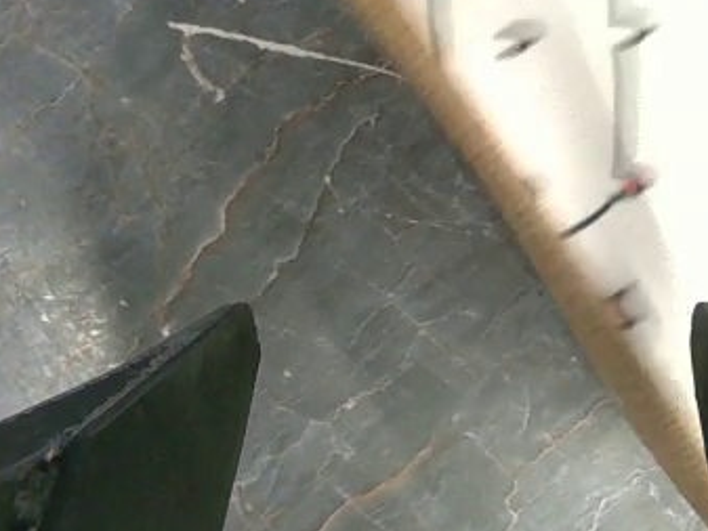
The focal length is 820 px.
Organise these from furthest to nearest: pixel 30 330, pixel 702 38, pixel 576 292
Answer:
pixel 30 330
pixel 576 292
pixel 702 38

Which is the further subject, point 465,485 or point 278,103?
point 465,485

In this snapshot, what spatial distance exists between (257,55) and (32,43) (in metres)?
0.059

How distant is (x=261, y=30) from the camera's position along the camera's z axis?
9.47 inches

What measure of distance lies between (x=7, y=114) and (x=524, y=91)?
151 millimetres

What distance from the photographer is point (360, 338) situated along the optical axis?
25.7 centimetres

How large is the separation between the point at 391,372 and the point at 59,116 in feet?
0.395

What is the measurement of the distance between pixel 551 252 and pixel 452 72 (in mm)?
39

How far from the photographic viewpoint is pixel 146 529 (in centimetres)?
10.7

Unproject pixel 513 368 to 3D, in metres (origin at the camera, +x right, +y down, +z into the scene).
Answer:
(0.053, 0.034, 0.269)

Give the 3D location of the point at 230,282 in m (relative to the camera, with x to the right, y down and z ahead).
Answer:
(-0.035, 0.004, 0.248)

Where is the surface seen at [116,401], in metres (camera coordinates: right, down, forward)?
(-0.028, 0.016, 0.105)

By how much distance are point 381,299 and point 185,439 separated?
141 mm

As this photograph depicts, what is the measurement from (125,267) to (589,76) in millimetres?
150

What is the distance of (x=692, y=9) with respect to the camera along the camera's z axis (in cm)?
13.1

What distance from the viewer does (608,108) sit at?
140 millimetres

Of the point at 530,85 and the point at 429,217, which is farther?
the point at 429,217

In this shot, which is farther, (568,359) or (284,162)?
(568,359)

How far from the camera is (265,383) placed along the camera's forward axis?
0.253m

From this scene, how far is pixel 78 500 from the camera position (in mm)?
90

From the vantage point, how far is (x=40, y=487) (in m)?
0.083

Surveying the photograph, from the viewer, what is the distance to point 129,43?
0.769ft

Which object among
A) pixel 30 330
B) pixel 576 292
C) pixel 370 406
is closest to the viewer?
pixel 576 292
